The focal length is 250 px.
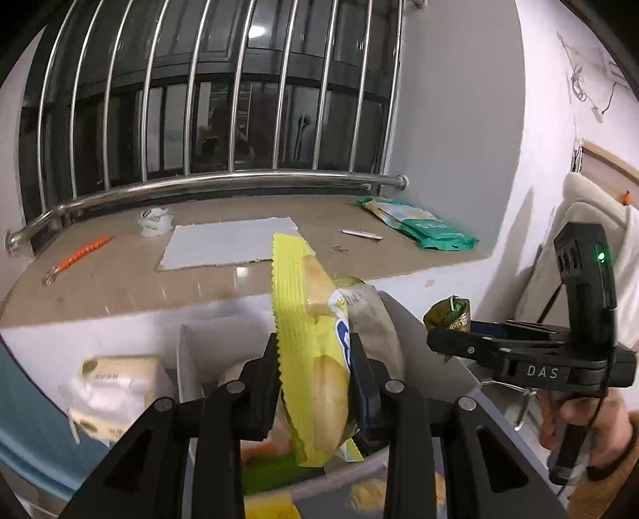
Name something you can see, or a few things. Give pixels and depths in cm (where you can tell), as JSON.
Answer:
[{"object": "green bag", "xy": [451, 315]}, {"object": "green pack", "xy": [419, 228], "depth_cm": 55.3}, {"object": "pale snack bag", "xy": [376, 319], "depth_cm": 28.9}, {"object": "grey sheet", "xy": [232, 244], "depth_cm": 43.4}, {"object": "tissue pack", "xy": [108, 395]}, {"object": "white box", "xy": [192, 351], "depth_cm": 27.3}]

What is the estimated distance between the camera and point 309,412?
7.7cm

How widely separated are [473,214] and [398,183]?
32.0cm

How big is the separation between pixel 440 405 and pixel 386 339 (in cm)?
22.7

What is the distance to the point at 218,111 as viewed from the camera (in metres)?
0.545

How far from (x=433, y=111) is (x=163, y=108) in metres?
0.833

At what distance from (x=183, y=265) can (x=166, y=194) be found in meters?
0.463

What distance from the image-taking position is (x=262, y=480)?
19.3cm

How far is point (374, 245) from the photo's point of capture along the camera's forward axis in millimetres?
504

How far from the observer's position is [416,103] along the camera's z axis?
66.4 centimetres

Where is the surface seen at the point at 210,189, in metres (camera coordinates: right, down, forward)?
(-0.337, -0.284, 0.713)

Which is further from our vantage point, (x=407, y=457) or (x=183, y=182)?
(x=183, y=182)

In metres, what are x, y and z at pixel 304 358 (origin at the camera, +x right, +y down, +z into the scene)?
(-0.004, 0.029, 0.084)

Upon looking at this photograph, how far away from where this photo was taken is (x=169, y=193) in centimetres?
65.2

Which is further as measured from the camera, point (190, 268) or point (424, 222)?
point (424, 222)

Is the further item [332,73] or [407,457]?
[332,73]

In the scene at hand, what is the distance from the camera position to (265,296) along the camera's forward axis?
0.320 metres

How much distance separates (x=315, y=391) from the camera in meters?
0.079
